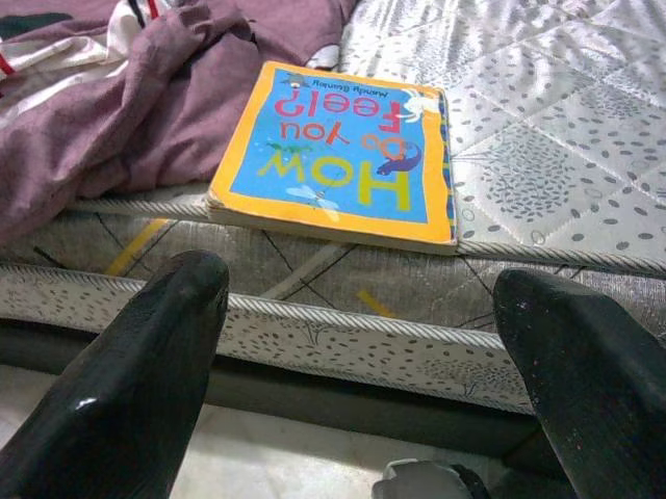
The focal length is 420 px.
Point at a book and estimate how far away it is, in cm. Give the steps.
Position in the image: (339, 155)
Edge pixels: (235, 133), (451, 171)
Size in the image = sqrt((451 - 235)^2 + (171 - 133)^2) = 219 px
Real size: about 16.6 cm
Depth = focal length * real size / size in the image = 420 * 16.6 / 219 = 31.8 cm
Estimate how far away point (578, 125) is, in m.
0.35
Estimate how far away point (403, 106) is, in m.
0.36
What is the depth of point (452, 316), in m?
0.30
